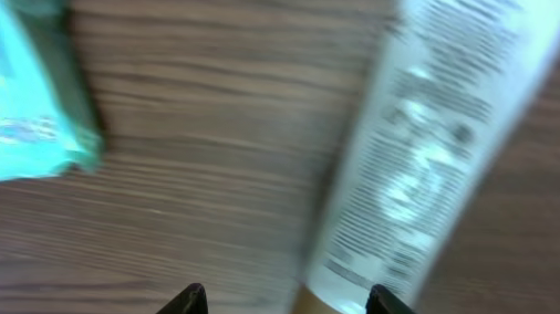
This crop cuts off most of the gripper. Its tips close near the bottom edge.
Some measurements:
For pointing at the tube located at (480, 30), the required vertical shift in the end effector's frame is up.
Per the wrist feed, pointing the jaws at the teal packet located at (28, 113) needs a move up.
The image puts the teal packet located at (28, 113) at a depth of 18.2 cm.
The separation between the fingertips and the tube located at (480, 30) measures 11.8 cm.
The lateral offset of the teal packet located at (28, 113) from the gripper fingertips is 13.2 cm to the left.
